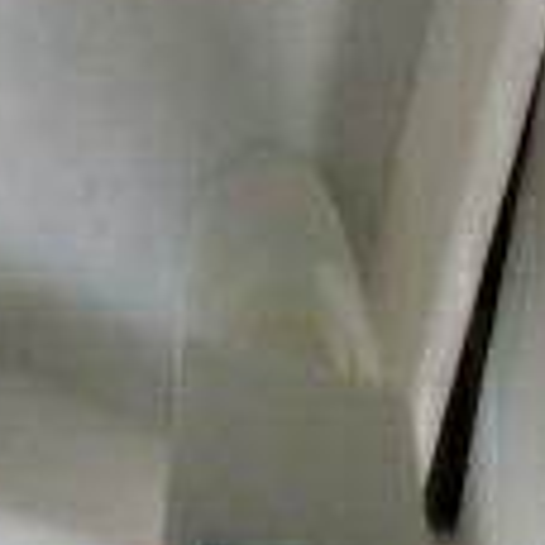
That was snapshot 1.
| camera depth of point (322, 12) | 0.131m |
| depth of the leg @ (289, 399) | 0.094m |
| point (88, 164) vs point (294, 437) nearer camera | Point (294, 437) |
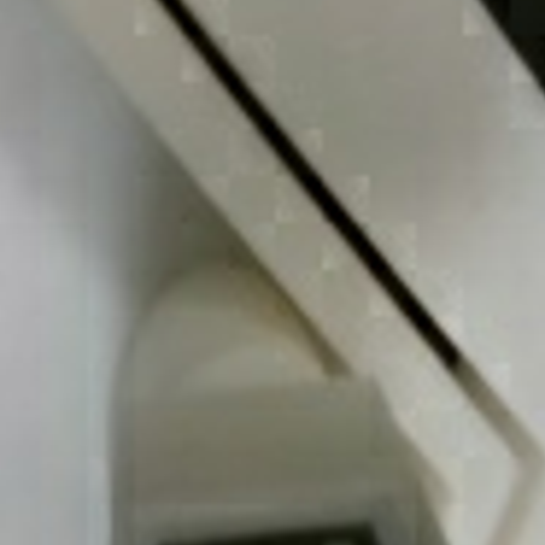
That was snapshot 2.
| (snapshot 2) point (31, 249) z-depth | 0.126m |
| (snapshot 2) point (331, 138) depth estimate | 0.107m |
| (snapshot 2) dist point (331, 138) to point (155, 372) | 0.027m |
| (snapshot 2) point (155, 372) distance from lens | 0.113m |
